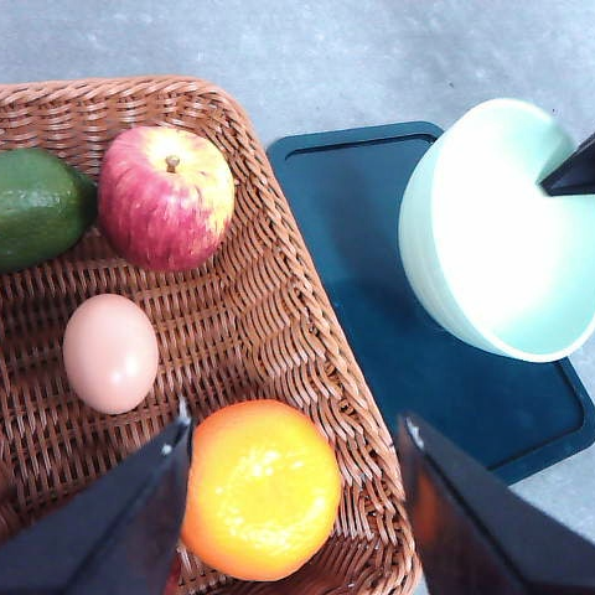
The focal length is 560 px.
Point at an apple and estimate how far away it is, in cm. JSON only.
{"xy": [165, 185], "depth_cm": 27.4}
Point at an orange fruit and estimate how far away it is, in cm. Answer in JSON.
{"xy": [264, 477], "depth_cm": 24.3}
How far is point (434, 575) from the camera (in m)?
0.103
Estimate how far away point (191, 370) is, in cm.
31.7
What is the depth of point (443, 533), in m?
0.097
